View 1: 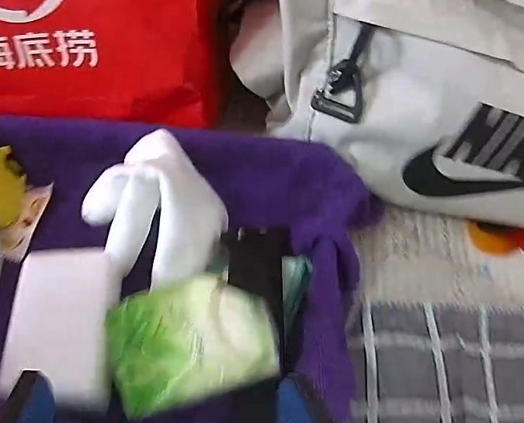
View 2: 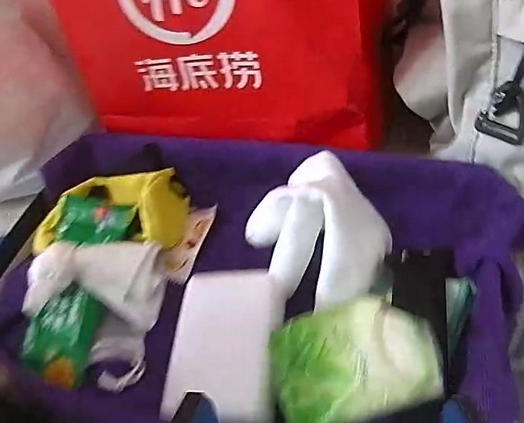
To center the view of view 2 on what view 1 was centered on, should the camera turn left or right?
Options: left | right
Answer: right
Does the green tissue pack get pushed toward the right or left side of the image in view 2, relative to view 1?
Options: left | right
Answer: right
